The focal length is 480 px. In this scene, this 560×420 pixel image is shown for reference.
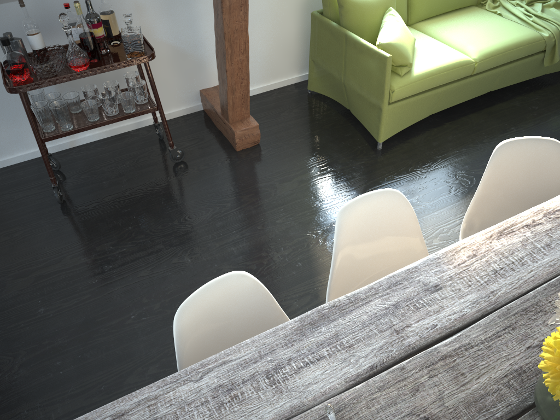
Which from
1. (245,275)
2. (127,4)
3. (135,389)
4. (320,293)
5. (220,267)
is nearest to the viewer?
(245,275)

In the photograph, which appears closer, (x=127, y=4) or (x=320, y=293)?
(x=320, y=293)

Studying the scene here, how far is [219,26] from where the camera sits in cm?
266

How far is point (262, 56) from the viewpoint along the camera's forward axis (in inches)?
139

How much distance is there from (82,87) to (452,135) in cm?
231

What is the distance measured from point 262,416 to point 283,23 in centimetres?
298

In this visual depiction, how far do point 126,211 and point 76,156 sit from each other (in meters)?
0.72

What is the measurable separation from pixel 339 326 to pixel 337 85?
2411mm

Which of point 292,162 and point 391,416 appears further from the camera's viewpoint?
point 292,162

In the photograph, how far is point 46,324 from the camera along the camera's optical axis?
2.20 metres

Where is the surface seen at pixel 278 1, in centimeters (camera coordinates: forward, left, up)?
(334, 1, 143)

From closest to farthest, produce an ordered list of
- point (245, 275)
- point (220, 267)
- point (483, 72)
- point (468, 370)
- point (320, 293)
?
point (468, 370), point (245, 275), point (320, 293), point (220, 267), point (483, 72)

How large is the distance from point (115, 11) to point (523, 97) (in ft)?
9.29

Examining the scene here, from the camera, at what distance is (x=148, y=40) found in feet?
10.1

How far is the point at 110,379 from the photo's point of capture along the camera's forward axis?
199 centimetres

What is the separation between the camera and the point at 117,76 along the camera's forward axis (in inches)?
123

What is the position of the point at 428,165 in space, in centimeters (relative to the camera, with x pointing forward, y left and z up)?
(296, -91, 27)

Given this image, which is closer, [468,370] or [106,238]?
[468,370]

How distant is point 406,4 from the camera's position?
133 inches

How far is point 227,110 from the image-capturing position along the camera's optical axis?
305 centimetres

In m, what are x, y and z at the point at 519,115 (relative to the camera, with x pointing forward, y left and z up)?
(3.33, -1.65, 0.65)

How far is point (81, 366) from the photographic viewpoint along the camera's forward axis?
2040 mm

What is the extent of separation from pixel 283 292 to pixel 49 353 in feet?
3.45
